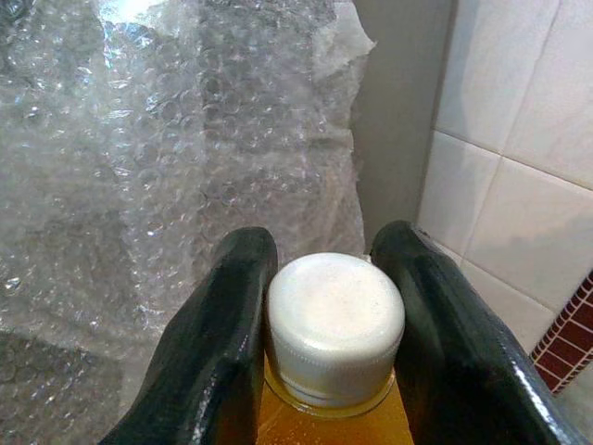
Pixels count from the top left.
> the depth at the surface at [378, 348]?
3 in
> the depth at the surface at [448, 40]?
21 in
> the depth at the surface at [326, 31]?
9 in
> the depth at the surface at [159, 158]?
6 in
> the depth at the surface at [54, 151]?
6 in
